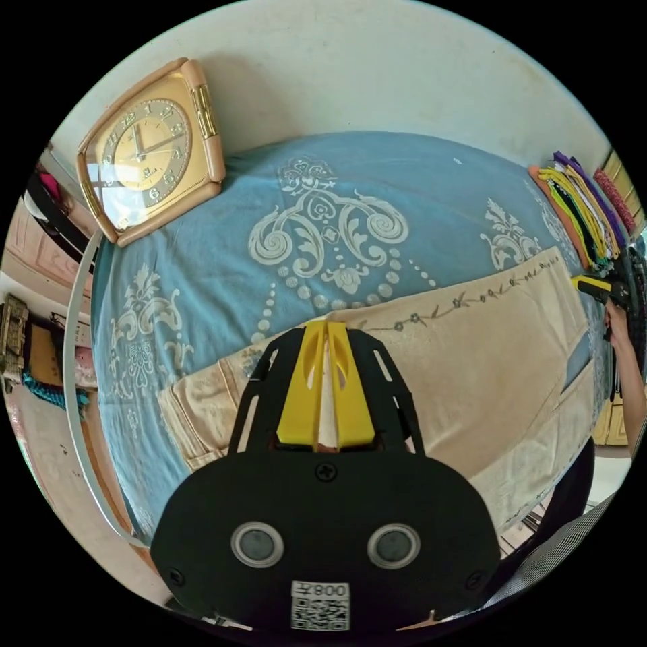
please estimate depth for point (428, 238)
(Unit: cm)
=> 25.6 centimetres
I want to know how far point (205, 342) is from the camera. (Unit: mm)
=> 242 millimetres
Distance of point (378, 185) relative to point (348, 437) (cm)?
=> 38.0 centimetres
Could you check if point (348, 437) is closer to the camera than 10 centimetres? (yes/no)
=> Yes
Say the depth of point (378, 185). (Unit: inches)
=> 11.0 inches
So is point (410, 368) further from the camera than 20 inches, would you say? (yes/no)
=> No
